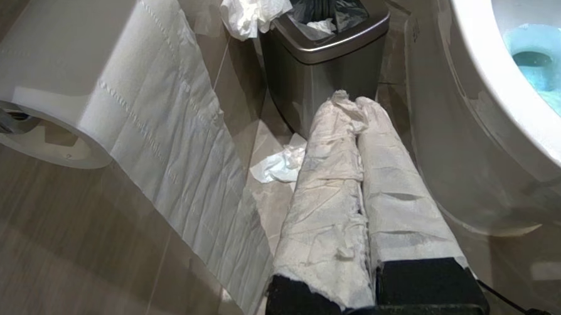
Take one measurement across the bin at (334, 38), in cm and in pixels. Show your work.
Real size ≈ 22.9 cm
Opposite edges: (262, 52), (388, 29)
Apparent size = √((388 - 262)² + (52 - 29)²) = 128 px
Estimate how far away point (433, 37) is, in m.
0.63
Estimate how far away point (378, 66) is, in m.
0.72
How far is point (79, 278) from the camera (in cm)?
35.8
